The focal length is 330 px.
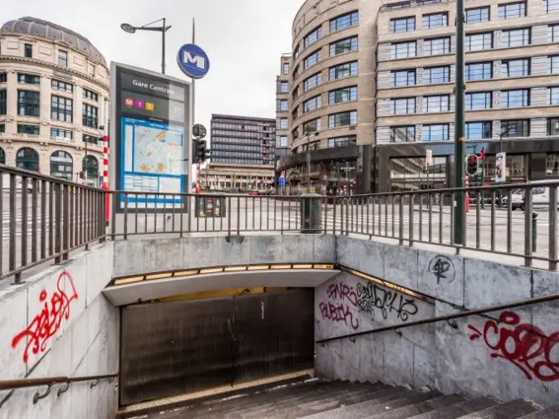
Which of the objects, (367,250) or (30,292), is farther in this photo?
(367,250)

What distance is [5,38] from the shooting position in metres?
46.7

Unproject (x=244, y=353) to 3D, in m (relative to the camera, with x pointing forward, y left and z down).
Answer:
(8.55, 0.94, 3.79)

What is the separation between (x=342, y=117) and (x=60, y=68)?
4504 cm

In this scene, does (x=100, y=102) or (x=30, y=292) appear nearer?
(x=30, y=292)

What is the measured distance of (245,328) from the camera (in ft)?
28.3

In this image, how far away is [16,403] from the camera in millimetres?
2425

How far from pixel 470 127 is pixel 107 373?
34889 mm

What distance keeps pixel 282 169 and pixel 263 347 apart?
37.9 metres

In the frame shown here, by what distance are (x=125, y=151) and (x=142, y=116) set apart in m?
0.84

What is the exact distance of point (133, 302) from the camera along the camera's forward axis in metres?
7.16

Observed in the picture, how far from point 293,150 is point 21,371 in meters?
42.6

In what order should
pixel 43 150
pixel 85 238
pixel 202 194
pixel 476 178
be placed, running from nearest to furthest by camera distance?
1. pixel 85 238
2. pixel 202 194
3. pixel 476 178
4. pixel 43 150

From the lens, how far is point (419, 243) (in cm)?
547

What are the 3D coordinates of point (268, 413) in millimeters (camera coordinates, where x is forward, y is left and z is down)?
(5067, 173, 3174)

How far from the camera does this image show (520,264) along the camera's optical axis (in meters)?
3.82

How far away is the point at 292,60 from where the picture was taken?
151ft

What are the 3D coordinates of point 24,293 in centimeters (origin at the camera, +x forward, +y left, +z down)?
(233, 189, 62)

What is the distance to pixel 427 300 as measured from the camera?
5141 millimetres

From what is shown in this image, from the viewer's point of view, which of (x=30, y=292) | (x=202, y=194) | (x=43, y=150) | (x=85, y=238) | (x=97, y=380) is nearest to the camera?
(x=30, y=292)

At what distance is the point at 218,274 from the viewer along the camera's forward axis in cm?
679

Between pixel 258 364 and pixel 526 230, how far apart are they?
7.12 metres

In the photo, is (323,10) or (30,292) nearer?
(30,292)
